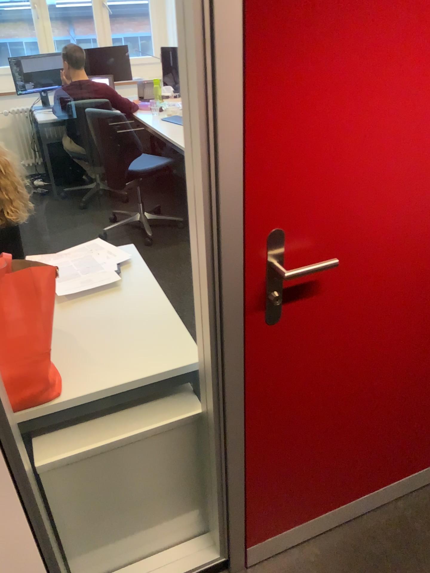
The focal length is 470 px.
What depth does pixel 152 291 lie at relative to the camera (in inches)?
62.2

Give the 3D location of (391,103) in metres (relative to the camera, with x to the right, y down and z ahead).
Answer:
(0.35, -0.35, 0.94)

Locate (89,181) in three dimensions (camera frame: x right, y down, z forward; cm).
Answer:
(-120, -96, 457)

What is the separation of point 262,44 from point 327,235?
0.41 meters

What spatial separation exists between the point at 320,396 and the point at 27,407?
74 centimetres

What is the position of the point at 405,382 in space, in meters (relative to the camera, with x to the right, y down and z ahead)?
(0.56, 0.30, 1.39)

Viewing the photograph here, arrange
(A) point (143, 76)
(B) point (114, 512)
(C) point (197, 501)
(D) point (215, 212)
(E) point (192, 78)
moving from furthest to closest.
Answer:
(A) point (143, 76), (C) point (197, 501), (B) point (114, 512), (D) point (215, 212), (E) point (192, 78)

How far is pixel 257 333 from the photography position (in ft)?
3.55

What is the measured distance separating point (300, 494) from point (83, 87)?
3621mm

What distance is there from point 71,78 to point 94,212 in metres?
1.12

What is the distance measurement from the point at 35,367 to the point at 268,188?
2.20ft

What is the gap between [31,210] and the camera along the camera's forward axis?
13.2ft

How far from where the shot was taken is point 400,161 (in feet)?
3.34

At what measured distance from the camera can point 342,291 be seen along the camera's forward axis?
1123 millimetres

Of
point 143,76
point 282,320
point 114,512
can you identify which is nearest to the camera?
point 282,320

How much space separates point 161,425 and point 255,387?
28 cm

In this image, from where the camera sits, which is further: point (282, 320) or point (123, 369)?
point (123, 369)

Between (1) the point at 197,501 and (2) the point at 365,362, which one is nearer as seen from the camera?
(2) the point at 365,362

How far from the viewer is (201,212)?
35.1 inches

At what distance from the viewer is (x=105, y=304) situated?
59.7 inches

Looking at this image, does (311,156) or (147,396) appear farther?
(147,396)

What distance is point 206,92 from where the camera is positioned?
30.8 inches

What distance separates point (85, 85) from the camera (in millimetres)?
3934
